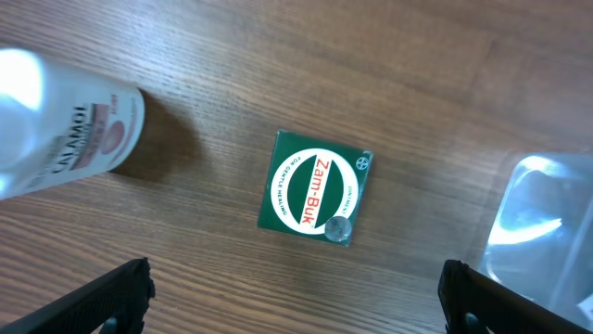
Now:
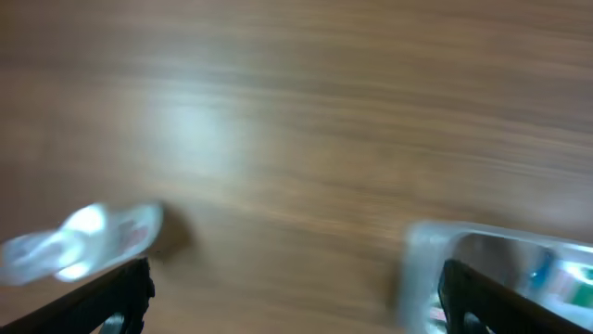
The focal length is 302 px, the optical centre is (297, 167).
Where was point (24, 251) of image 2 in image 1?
out of view
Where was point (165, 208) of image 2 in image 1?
[146, 100]
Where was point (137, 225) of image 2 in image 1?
[107, 119]
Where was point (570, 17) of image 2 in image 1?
out of view
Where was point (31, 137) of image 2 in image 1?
out of view
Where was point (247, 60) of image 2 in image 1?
out of view
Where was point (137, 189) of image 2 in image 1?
[101, 66]
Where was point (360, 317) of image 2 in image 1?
[429, 274]
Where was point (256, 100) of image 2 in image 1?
out of view
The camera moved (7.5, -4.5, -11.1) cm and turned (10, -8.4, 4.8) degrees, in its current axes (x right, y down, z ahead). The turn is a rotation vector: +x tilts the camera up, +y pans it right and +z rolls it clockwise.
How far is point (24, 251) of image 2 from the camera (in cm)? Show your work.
In image 1: out of view, so can't triangulate
Depth ≈ 19.8 cm
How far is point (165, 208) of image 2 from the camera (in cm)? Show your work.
In image 1: (146, 100)
Lens distortion: small
Without the rotation = (146, 100) rotated by (-10, 8.4, -4.8) degrees = (198, 166)
Parallax in y = 166 − 208 = -42 px
Pixels from centre = 166 − 167 = -1 px
Depth = (focal length × move down − pixels from centre × move ahead) ÷ parallax = (302 × (-4.5) − (-1) × (-11.1)) ÷ (-42) = (-1359 − 11.1) ÷ (-42) = -1370.1 ÷ (-42) = 32.6 cm
